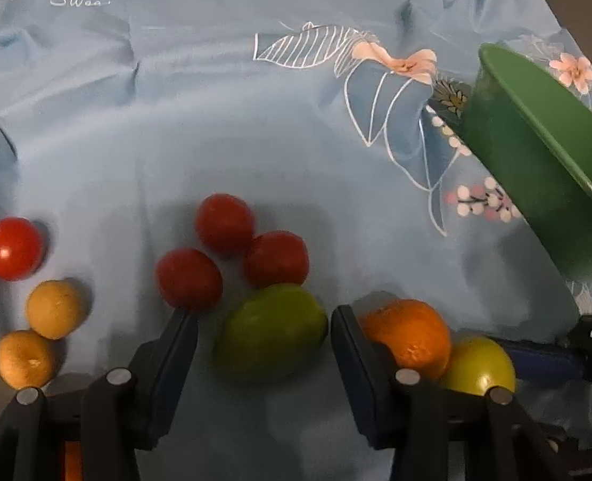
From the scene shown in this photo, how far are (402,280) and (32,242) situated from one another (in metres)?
0.181

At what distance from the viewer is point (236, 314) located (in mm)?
109

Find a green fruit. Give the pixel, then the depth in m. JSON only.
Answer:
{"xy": [271, 331], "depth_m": 0.105}

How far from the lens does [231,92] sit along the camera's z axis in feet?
0.651

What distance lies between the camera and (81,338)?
0.114m

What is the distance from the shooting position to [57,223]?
5.37 inches

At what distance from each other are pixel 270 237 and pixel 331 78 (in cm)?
14.9

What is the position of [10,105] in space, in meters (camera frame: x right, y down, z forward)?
(-0.179, -0.085, 0.133)

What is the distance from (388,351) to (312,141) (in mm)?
143

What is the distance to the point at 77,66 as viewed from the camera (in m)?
0.160

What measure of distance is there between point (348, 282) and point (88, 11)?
387 millimetres

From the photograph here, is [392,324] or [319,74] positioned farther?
[319,74]

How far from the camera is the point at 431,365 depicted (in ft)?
0.342

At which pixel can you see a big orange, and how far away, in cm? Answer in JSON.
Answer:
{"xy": [72, 480], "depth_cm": 6.4}

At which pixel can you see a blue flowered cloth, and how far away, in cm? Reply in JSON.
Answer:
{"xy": [215, 97], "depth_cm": 19.5}

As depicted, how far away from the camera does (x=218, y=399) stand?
0.381 ft

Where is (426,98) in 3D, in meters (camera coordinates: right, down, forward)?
(0.089, -0.093, 0.191)

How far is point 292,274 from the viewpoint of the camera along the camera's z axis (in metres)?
0.133

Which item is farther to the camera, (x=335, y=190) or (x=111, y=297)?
(x=335, y=190)

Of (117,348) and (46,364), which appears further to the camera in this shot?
(117,348)
